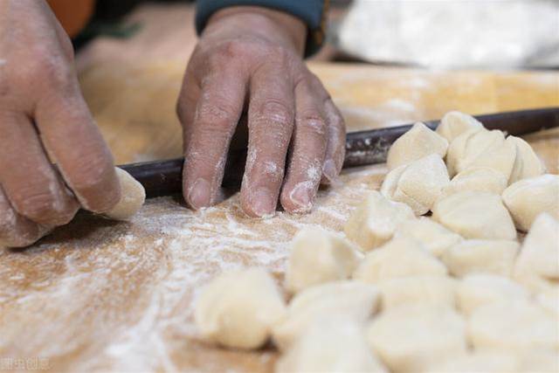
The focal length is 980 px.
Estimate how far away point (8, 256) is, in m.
0.483
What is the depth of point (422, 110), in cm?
66.3
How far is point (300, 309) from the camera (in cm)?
41.3
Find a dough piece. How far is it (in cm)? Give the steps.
Pixel: (325, 307)
Edges: (272, 330), (376, 287)
Apparent size = sqrt((376 - 272)**2 + (330 - 287)**2) = 113 px
Actual size ~ 4.7 cm
Distance from the camera = focal length * actual size / apparent size = 980 * 4.7 / 113 = 40.8 cm
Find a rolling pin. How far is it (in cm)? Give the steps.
Pixel: (356, 149)
Edges: (126, 170), (555, 114)
Apparent size = sqrt((555 - 126)**2 + (170 - 114)**2) = 433 px
Actual size ~ 24.9 cm
Distance from the camera = focal length * actual size / apparent size = 980 * 24.9 / 433 = 56.4 cm
